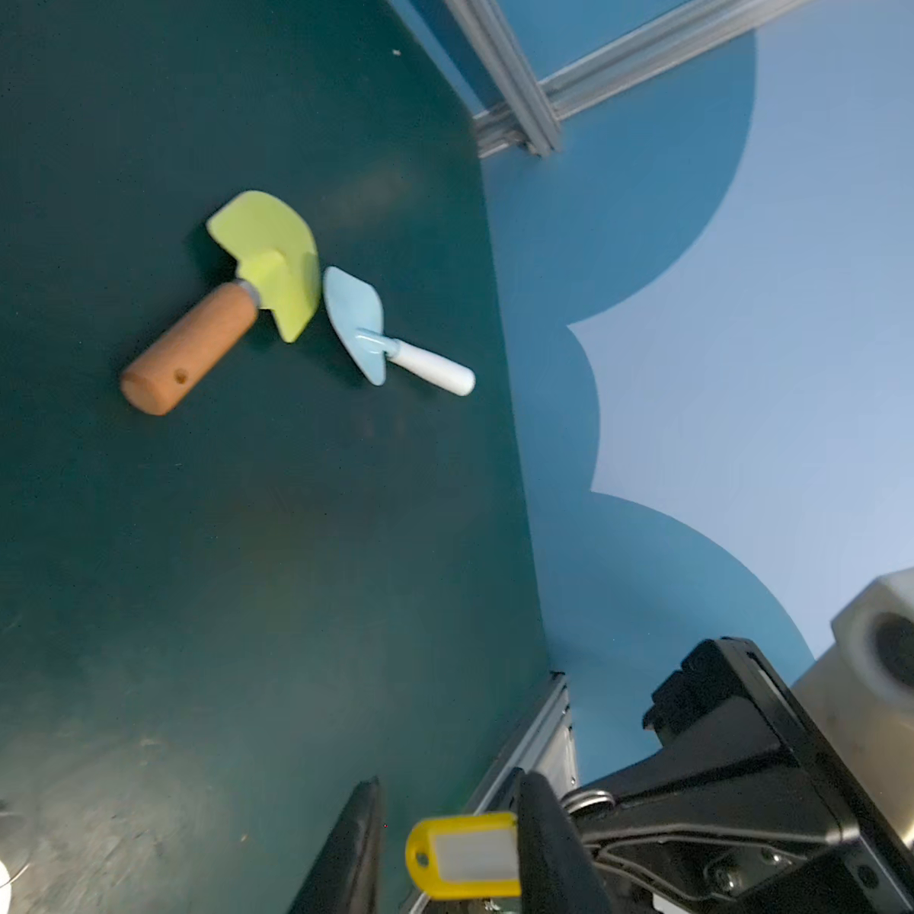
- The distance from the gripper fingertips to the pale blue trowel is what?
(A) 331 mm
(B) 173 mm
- A
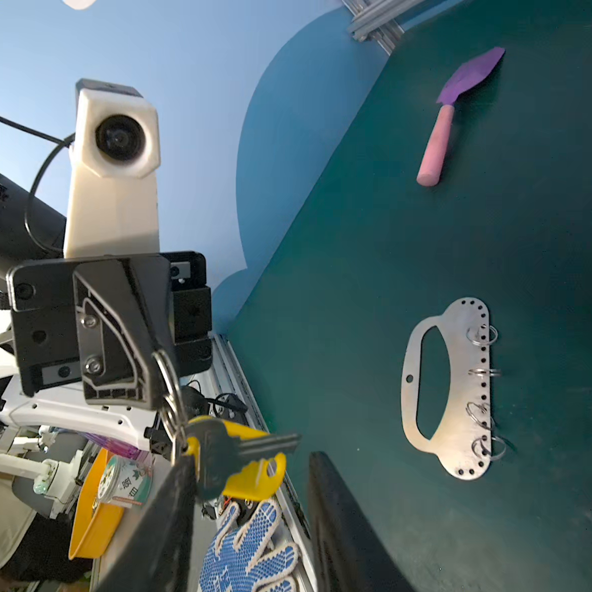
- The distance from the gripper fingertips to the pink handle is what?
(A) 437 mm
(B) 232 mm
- A
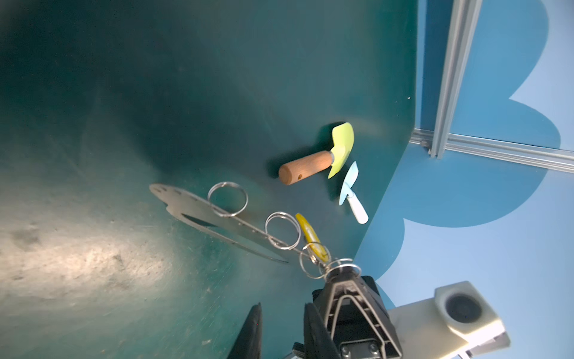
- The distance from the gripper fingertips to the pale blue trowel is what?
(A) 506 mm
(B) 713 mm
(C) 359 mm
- C
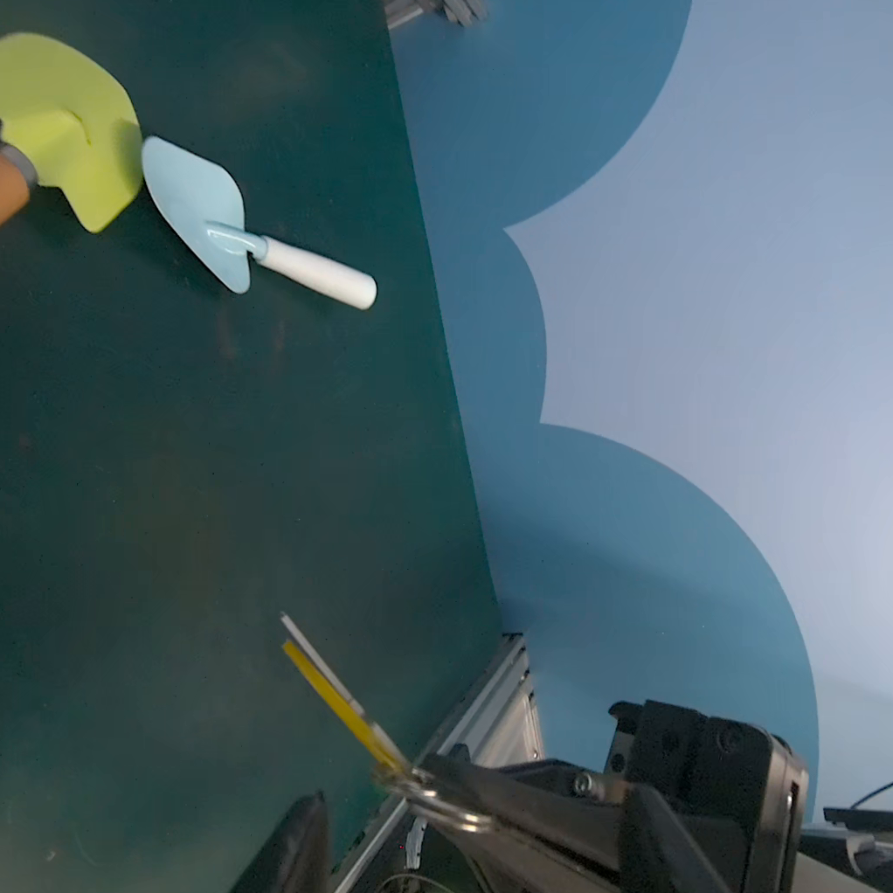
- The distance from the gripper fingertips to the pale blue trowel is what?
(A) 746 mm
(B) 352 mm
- B
